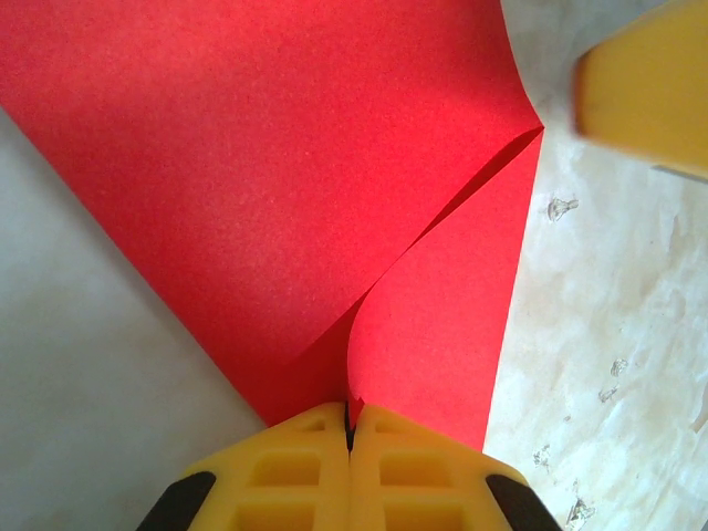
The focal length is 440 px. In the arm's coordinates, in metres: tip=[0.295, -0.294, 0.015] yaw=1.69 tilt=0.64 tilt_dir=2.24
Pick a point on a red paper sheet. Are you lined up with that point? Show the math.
Red paper sheet: at (263, 149)
Going straight down, the gripper lands at: (347, 425)
Offset right in the picture: about -0.018 m
Offset up in the picture: about 0.057 m
Picture right, in the arm's axes = (cos(yaw), sin(yaw)) = (cos(1.69), sin(1.69)) = (-0.119, 0.993)
Picture up, in the arm's axes = (-sin(yaw), cos(yaw)) = (-0.993, -0.119)
Move = offset right * picture right + offset up * picture up = -0.018 * (-0.119, 0.993) + 0.057 * (-0.993, -0.119) = (-0.054, -0.025) m
Target = tip + move = (0.295, -0.294) + (-0.054, -0.025) = (0.241, -0.319) m
Length of the move = sqrt((-0.054)^2 + (-0.025)^2) = 0.060 m
Lined up (within 0.02 m)? 0.060 >= 0.02, so no
